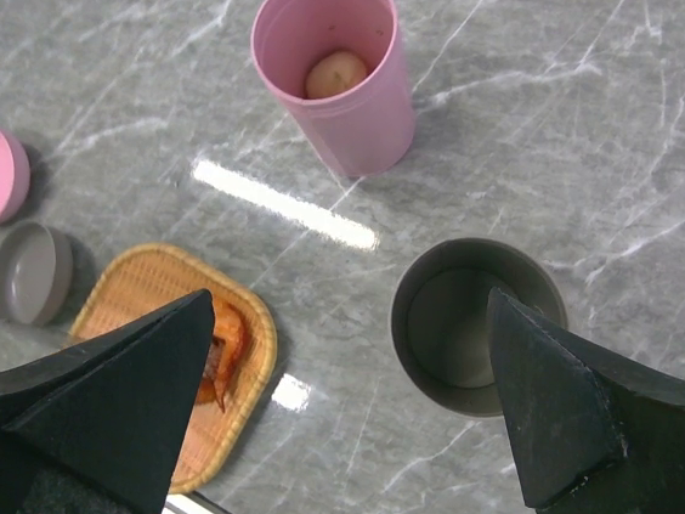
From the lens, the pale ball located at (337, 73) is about 42 centimetres away.
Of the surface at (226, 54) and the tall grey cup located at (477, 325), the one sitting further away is the surface at (226, 54).
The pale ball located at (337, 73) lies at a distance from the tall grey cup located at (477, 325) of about 25 centimetres.
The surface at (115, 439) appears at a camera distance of 10 centimetres.
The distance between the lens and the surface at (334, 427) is 43 centimetres.
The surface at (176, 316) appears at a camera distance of 12 centimetres.
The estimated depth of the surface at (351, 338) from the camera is 44 centimetres.
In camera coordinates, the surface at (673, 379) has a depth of 8 centimetres.
